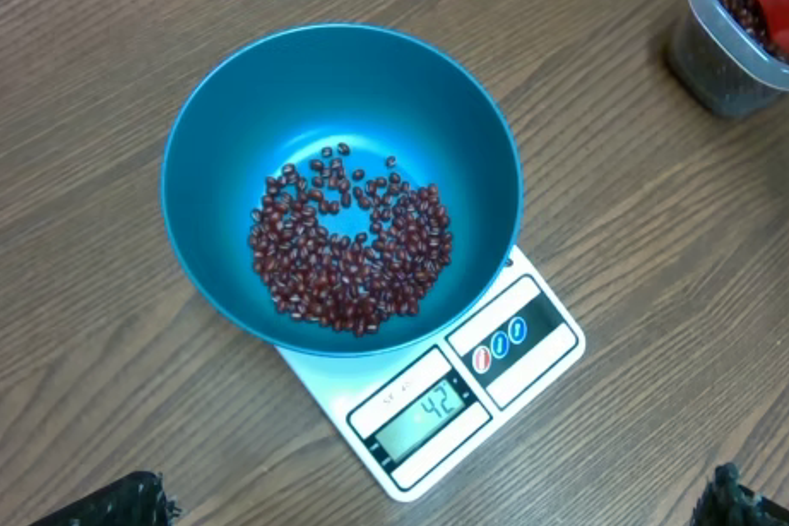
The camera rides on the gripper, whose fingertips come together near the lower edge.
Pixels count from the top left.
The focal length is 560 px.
How far do I need to slide sideways to line up with the display at (425, 410)?
=> left: 0.009 m
After going 0.084 m forward, am I still short of the display at (425, 410)?
=> yep
